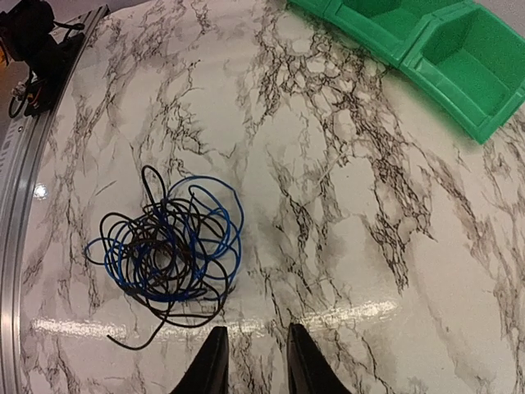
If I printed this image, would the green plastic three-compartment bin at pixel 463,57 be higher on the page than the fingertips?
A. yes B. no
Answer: A
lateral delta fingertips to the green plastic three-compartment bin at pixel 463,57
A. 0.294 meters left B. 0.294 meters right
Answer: B
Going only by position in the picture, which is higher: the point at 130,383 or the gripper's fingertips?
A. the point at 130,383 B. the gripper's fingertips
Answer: B
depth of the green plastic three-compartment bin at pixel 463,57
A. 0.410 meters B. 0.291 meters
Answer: B
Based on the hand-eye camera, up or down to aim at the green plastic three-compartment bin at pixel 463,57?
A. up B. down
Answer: A
